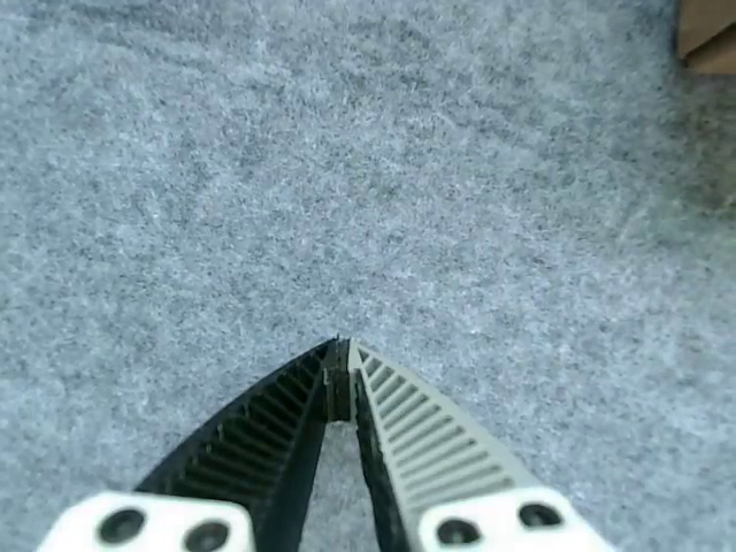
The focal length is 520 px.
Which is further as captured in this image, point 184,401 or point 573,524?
point 184,401

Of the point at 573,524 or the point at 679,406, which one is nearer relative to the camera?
the point at 573,524

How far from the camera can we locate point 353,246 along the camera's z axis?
12.4cm

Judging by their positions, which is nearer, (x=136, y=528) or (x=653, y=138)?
(x=136, y=528)

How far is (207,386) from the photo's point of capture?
0.127 m

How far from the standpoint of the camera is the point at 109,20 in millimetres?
122

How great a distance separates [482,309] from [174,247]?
0.075m

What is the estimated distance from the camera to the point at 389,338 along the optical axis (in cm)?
12.5

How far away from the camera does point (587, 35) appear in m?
0.120

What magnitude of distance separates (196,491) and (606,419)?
0.096m

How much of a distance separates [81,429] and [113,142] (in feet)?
0.230

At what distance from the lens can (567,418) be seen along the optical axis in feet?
0.412

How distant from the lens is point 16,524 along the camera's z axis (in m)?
0.130

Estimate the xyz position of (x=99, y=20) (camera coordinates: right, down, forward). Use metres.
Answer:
(-0.061, -0.058, 0.122)

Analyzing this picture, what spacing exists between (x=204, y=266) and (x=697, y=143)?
0.391 ft

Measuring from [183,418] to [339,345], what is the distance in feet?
0.140

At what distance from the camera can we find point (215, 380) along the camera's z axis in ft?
0.415

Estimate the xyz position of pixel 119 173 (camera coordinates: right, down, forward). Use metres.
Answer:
(-0.057, -0.023, 0.125)

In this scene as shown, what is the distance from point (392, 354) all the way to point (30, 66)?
110 mm

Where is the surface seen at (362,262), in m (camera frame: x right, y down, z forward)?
(0.001, -0.002, 0.124)

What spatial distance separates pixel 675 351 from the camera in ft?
0.407
